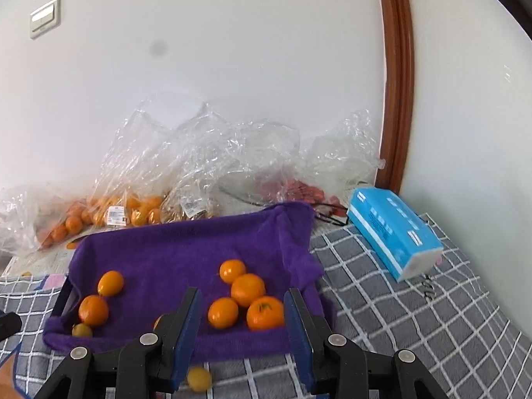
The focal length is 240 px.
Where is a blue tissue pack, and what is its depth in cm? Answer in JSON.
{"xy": [403, 241], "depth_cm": 25.6}
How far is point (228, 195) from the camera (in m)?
0.397
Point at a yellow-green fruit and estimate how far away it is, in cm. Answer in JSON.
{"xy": [198, 378], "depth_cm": 19.1}
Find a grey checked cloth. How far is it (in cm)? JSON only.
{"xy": [416, 315], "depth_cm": 22.2}
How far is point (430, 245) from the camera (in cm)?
24.9
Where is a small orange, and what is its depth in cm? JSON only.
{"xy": [248, 287], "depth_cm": 25.9}
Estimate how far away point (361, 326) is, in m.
0.228
